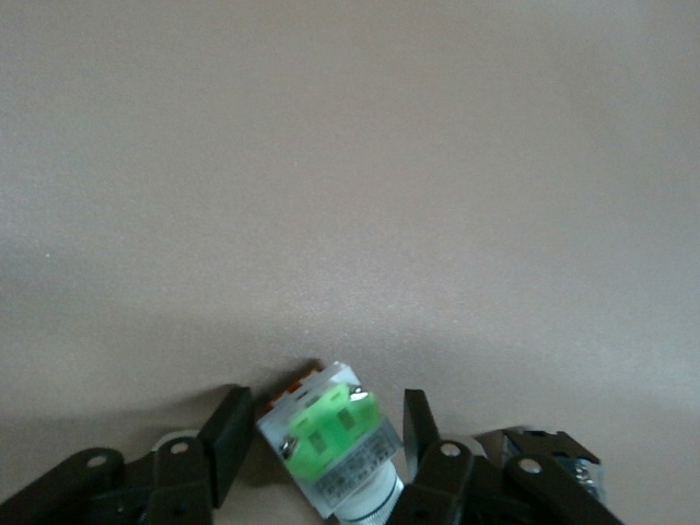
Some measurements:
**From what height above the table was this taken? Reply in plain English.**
The camera is 16.1 cm above the table.

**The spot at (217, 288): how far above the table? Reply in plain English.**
The spot at (217, 288) is 0.0 cm above the table.

